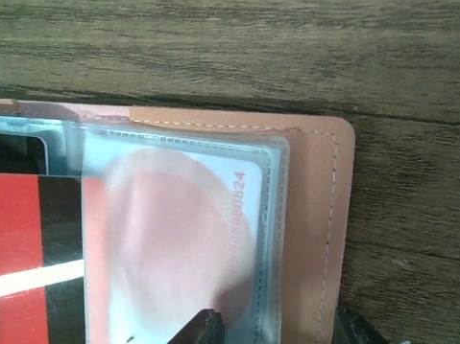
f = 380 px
**Question:** Loading items starting from the right side of the image, is the red card near (11,304) loaded before or after the white-and-red card near (180,246)?
**Answer:** after

**Question:** If this photo were flipped horizontally, left to right, would the red card near (11,304) be on the left or right side of the white-and-red card near (180,246)?
**Answer:** right

